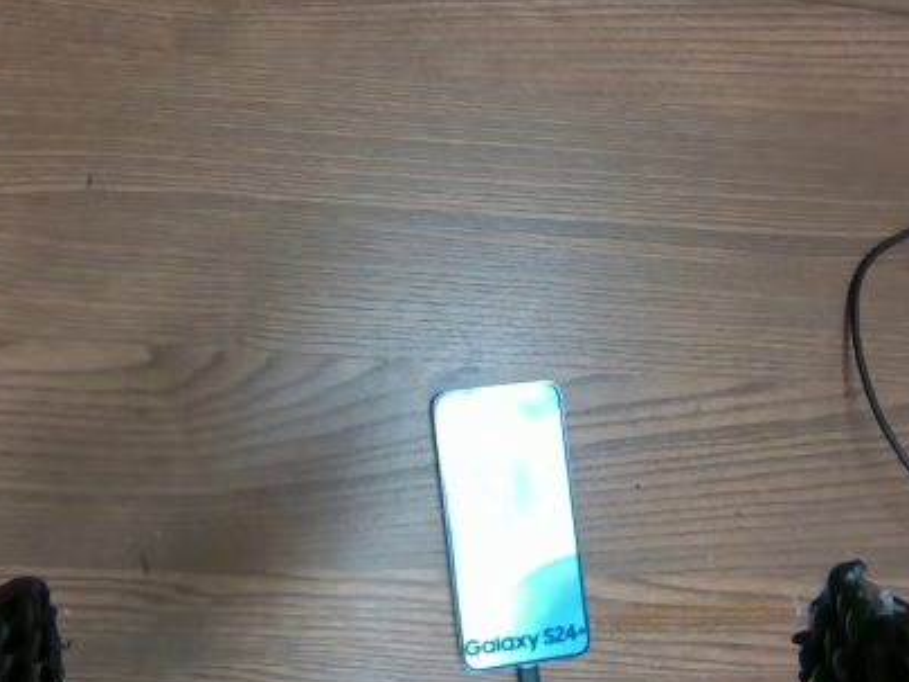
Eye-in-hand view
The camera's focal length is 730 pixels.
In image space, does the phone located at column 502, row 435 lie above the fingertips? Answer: yes
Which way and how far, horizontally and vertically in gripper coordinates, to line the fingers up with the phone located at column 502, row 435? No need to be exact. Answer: 0.05 m right and 0.15 m down
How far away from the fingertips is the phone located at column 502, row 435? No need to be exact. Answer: 0.33 m
